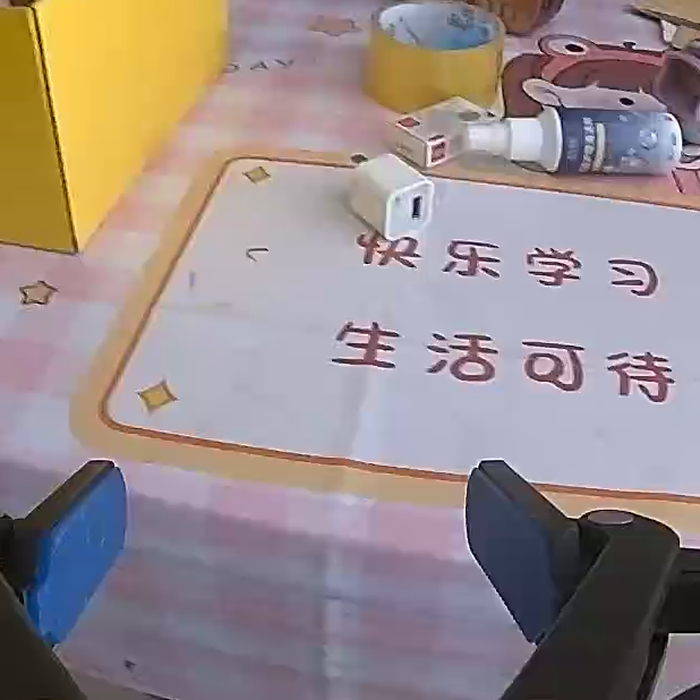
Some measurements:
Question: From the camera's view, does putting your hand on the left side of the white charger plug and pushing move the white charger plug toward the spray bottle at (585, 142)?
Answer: Yes

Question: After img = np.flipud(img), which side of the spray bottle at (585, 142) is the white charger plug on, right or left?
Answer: Left

